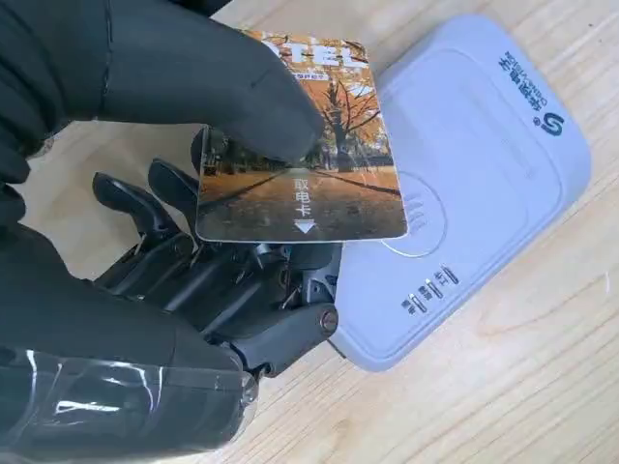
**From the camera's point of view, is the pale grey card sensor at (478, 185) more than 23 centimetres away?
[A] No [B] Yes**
[A] No

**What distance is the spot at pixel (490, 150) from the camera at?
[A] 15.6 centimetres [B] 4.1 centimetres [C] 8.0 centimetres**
[A] 15.6 centimetres

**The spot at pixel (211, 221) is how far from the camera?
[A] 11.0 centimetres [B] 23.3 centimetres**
[A] 11.0 centimetres

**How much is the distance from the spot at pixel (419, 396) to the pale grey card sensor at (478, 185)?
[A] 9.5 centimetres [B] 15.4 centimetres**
[A] 9.5 centimetres

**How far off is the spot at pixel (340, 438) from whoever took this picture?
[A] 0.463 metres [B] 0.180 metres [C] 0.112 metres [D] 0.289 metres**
[B] 0.180 metres

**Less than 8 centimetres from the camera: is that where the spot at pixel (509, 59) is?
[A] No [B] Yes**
[A] No

